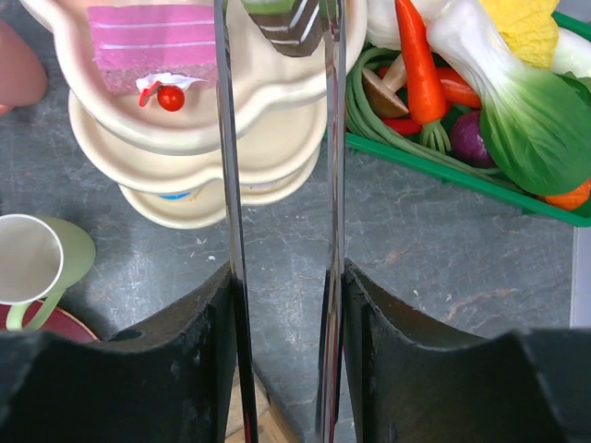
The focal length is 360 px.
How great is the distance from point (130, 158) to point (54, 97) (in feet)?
0.713

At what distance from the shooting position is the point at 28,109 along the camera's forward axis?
1.388ft

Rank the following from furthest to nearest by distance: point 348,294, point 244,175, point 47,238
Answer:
point 47,238, point 244,175, point 348,294

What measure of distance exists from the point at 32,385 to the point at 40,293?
38.3 cm

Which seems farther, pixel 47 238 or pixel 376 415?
pixel 47 238

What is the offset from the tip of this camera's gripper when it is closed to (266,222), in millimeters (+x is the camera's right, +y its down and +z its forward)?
(-32, -17, 306)

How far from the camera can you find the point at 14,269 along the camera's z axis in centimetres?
35.8

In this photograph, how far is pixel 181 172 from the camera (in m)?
0.307

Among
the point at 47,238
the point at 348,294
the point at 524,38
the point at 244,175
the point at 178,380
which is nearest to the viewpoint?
the point at 178,380

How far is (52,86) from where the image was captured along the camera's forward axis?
42.7 cm

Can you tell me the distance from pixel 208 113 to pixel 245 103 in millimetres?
21

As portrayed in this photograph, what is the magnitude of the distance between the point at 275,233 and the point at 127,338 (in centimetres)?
38.3

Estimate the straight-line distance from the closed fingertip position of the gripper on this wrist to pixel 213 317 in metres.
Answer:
0.061

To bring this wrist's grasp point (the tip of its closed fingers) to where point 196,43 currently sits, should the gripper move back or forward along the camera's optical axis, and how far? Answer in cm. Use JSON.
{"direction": "forward", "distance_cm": 3.0}

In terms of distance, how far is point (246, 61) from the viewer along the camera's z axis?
8.06 inches

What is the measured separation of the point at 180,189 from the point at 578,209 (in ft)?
1.558

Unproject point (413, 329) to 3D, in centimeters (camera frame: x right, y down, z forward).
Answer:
(2.6, 2.3, 7.8)

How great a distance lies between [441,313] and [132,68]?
0.457 metres

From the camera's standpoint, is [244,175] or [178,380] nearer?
[178,380]

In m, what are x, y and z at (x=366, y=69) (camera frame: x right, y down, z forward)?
(0.086, -0.182, 0.428)

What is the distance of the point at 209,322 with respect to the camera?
88 millimetres

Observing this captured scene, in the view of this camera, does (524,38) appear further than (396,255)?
No

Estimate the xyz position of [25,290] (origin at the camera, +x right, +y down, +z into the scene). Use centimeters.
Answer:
(-25.9, 6.5, 34.5)

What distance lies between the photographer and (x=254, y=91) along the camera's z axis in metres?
0.204

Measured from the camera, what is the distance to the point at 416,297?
477mm

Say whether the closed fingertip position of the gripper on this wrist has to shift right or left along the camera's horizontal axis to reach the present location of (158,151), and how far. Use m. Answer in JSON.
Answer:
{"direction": "left", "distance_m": 0.072}

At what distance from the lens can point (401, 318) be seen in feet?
0.279
